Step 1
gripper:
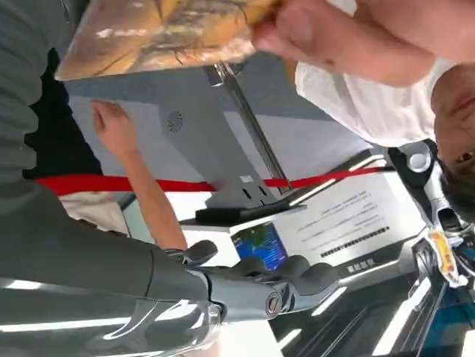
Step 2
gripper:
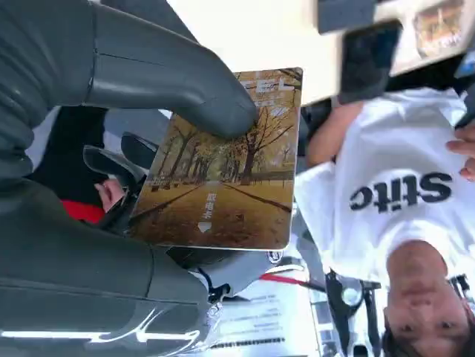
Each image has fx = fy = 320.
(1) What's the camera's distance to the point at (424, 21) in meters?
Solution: 0.42 metres
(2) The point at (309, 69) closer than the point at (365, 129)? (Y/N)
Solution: Y
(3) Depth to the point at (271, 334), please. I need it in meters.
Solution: 6.86 metres
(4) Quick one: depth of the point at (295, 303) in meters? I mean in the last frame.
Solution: 6.97 metres
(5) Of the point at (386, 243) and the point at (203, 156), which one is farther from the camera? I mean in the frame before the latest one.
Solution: the point at (386, 243)
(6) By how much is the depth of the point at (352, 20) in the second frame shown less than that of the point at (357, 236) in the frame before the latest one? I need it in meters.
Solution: 6.58 metres
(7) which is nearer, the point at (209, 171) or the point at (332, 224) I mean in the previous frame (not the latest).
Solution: the point at (209, 171)
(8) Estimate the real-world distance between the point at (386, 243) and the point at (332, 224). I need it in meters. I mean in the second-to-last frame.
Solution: 1.22 metres
